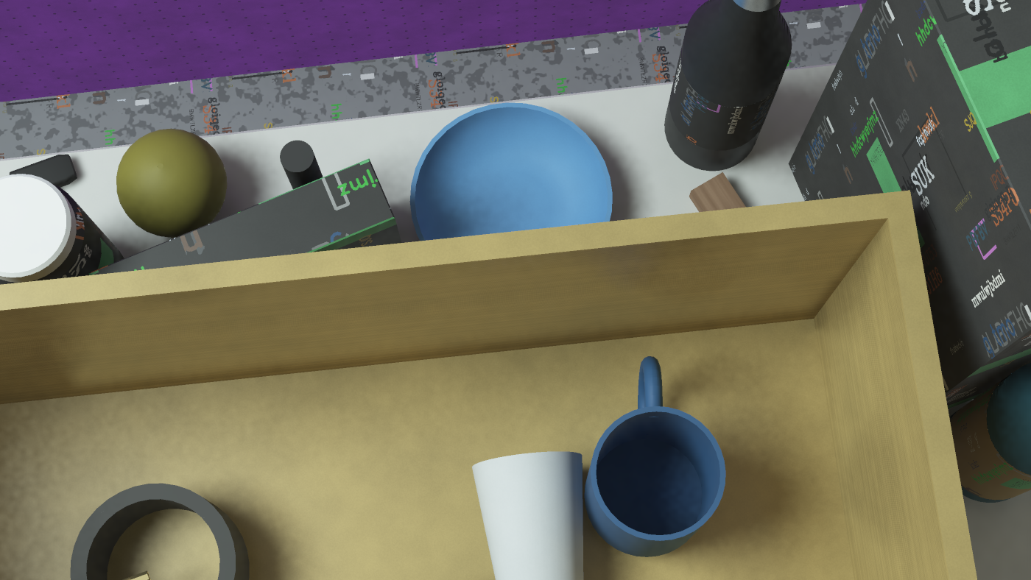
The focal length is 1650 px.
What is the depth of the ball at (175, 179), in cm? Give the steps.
Real span ≈ 6.5 cm
Edges: (120, 202), (221, 161)
Span in the image = sqrt((221 - 120)^2 + (202 - 161)^2) = 109 px
Distance = focal length * real span / span in the image = 1650 * 6.5 / 109 = 98.4 cm
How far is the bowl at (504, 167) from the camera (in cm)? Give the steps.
Real span ≈ 11.7 cm
Edges: (413, 177), (601, 157)
Span in the image = sqrt((601 - 413)^2 + (177 - 157)^2) = 189 px
Distance = focal length * real span / span in the image = 1650 * 11.7 / 189 = 102.1 cm
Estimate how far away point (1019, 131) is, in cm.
72.2
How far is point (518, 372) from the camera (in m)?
1.016
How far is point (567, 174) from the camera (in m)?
1.043
